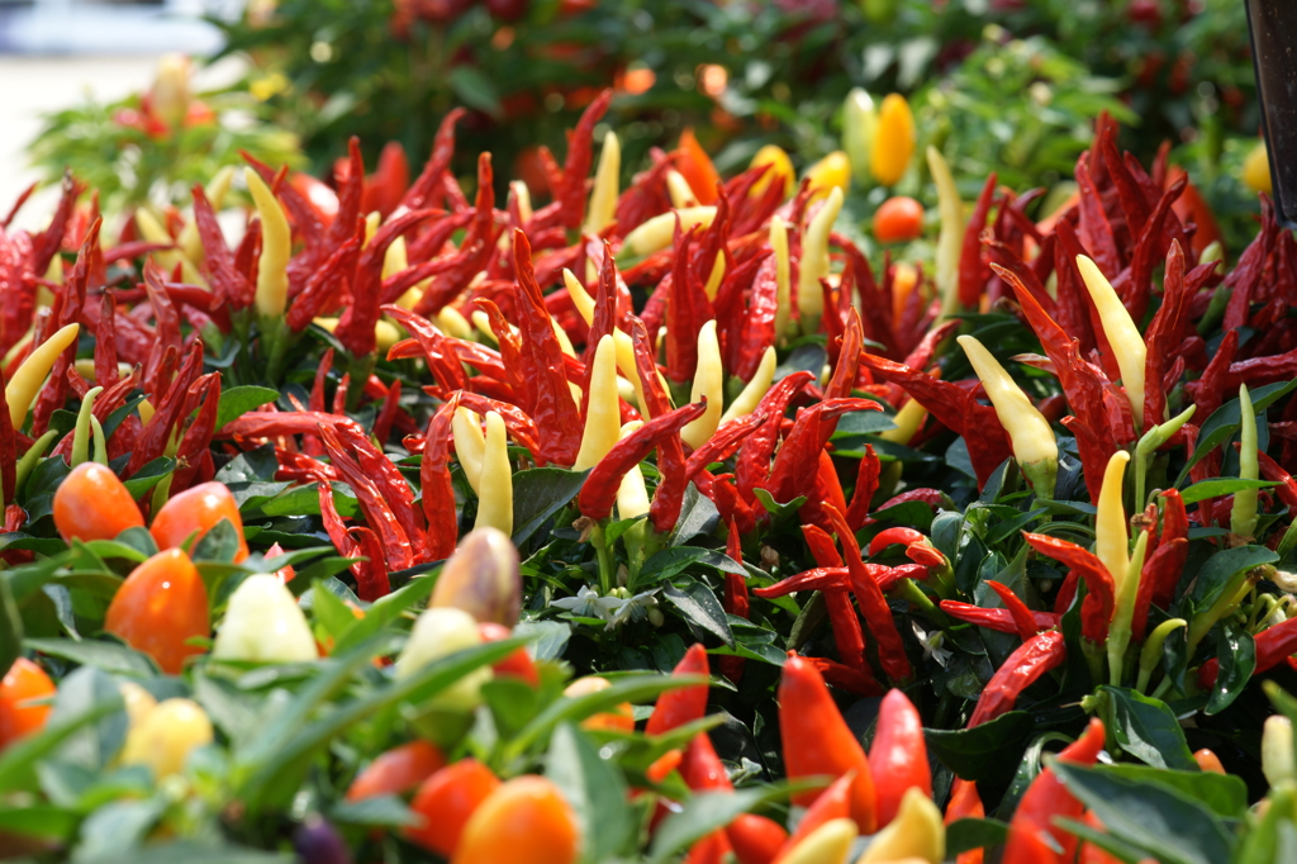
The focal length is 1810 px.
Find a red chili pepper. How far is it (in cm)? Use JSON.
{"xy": [542, 366], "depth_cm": 45.7}
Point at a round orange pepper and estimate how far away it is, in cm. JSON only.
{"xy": [162, 609], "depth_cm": 38.1}
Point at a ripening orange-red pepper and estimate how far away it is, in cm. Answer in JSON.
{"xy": [821, 740], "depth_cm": 38.0}
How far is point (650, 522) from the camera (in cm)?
45.4
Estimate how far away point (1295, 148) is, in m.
0.508
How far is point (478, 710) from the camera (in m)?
0.351
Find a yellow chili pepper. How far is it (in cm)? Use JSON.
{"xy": [1119, 335], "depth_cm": 46.3}
